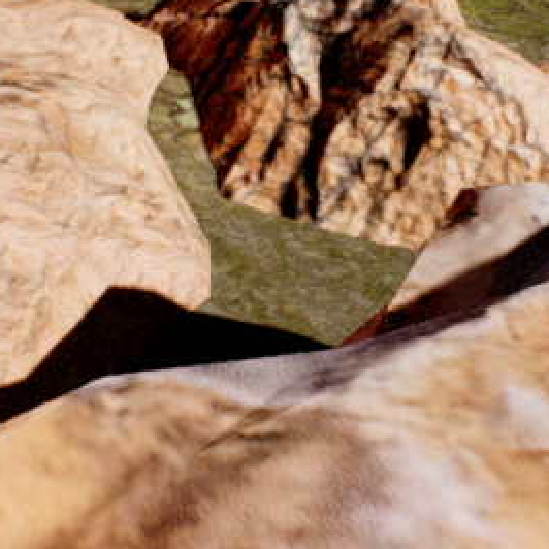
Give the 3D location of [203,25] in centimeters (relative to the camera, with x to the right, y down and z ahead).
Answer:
(-250, -895, 2308)

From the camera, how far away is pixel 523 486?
154 inches

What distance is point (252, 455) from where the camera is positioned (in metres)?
3.85

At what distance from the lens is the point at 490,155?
18.6 meters

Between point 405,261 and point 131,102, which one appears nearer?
point 405,261

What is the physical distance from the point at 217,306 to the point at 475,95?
1024cm

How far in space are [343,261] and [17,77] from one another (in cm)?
931

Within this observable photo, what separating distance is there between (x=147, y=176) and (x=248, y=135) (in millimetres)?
4908

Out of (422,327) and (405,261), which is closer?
(422,327)

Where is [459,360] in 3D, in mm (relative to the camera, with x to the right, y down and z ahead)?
(1391, 619, 4928)

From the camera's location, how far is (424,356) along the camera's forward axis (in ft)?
16.1

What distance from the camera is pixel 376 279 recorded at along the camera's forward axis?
17081mm

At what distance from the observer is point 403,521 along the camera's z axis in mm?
3577

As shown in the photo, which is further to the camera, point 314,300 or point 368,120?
point 368,120

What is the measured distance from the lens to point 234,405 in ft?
13.8

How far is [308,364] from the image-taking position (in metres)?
4.86

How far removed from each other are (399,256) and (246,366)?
1440 cm

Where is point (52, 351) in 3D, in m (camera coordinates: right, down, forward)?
(-3.76, 1.26, 11.68)

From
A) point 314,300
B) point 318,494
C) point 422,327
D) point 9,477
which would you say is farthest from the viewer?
point 314,300

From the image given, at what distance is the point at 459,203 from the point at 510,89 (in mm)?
12256

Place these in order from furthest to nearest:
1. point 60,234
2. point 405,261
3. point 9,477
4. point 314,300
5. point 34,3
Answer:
point 34,3 > point 405,261 > point 314,300 > point 60,234 > point 9,477

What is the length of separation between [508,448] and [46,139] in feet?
42.6

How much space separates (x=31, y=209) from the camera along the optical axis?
43.6ft
